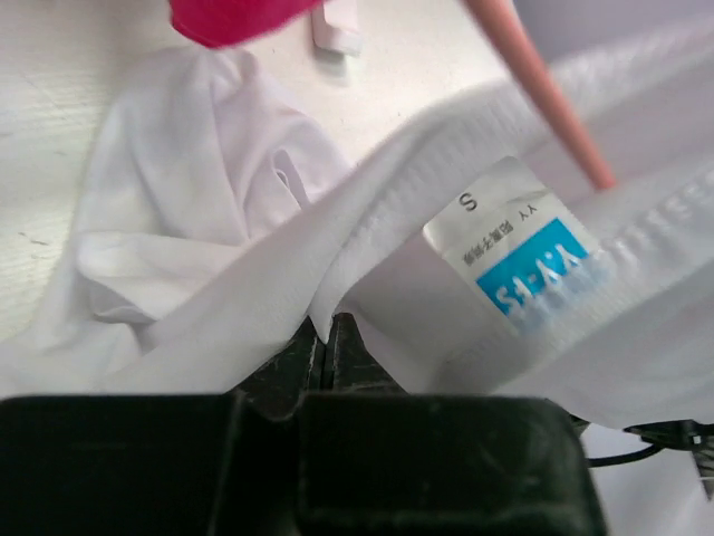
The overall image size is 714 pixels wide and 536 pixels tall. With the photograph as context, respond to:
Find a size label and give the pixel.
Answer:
[522,259]

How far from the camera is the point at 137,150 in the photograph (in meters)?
0.246

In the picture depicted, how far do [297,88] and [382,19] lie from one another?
0.455 ft

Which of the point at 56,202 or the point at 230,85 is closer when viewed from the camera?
the point at 56,202

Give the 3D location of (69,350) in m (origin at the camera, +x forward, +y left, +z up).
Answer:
(0.208, 0.134, -0.037)

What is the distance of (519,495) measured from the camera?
3.0 cm

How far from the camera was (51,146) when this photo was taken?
225 millimetres

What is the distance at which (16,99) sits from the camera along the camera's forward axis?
0.720 feet

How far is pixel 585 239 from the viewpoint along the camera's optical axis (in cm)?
11.1

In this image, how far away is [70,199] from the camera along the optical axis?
0.226m

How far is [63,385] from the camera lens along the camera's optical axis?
20.2 centimetres

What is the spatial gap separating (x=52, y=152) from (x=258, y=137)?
0.114 m

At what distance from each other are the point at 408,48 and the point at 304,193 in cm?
21.8

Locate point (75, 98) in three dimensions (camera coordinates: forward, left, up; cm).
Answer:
(23.6, 14.9, 9.4)

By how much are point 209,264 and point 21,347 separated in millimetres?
94

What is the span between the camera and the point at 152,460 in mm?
32

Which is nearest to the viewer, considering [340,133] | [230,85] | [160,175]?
[160,175]

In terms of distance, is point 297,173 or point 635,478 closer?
point 297,173
